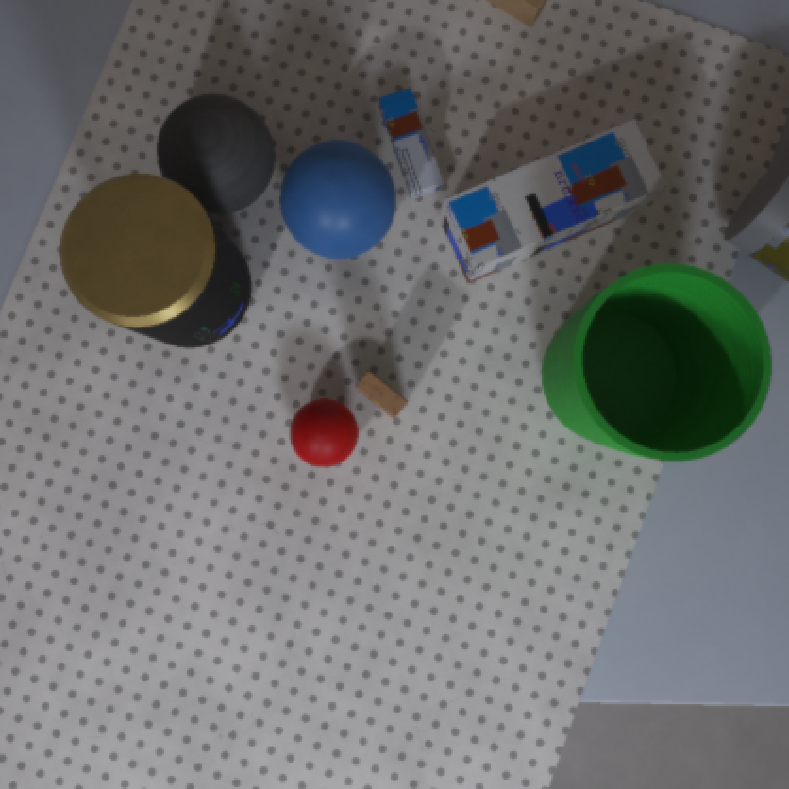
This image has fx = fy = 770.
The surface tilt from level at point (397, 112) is 1°.
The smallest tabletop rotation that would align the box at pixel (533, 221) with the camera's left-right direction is 23°.
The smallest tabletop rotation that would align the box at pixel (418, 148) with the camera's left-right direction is 71°.
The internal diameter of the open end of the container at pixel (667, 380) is 9 cm.
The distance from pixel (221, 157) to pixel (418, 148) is 12 cm.
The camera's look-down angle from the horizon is 88°.
